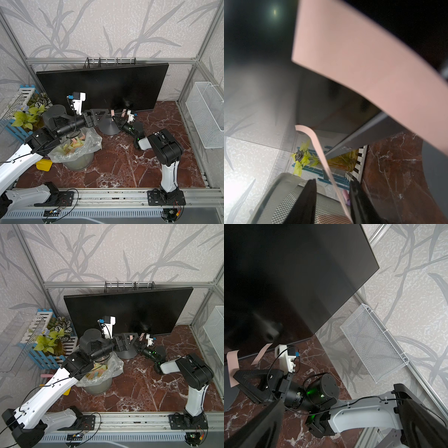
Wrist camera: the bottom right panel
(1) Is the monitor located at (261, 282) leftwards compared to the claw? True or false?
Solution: True
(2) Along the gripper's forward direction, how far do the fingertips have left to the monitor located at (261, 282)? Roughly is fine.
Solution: About 5 in.
